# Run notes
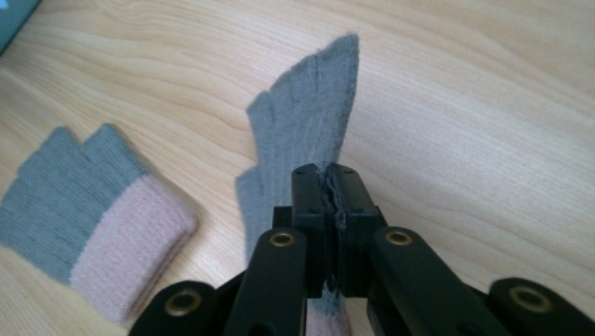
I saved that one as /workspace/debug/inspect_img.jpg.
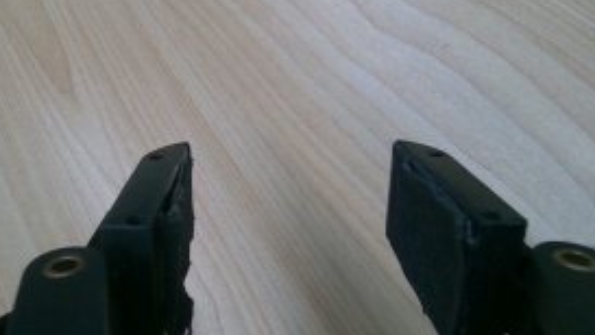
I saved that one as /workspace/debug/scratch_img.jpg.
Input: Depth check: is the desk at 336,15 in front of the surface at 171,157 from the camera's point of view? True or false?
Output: False.
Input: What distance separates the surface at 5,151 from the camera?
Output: About 178 millimetres.
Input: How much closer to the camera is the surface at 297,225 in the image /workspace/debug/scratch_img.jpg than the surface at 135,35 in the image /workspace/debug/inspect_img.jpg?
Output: 100 millimetres.
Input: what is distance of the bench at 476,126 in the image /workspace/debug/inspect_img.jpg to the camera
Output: About 176 millimetres.
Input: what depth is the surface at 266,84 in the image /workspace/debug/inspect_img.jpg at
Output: About 213 millimetres.
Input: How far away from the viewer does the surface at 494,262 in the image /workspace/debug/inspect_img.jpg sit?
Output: About 157 millimetres.
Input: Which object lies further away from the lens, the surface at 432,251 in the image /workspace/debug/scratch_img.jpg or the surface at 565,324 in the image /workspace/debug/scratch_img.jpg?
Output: The surface at 432,251 in the image /workspace/debug/scratch_img.jpg.
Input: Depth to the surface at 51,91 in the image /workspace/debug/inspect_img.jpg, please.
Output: About 256 millimetres.
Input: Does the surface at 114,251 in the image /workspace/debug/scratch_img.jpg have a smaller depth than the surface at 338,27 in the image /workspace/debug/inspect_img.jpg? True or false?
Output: True.
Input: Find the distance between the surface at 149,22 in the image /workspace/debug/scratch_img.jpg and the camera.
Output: About 188 millimetres.
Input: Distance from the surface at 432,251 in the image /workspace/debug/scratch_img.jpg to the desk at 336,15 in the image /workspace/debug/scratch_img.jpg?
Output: About 117 millimetres.
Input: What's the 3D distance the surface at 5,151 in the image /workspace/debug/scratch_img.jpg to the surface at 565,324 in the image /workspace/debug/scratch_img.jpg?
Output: About 191 millimetres.
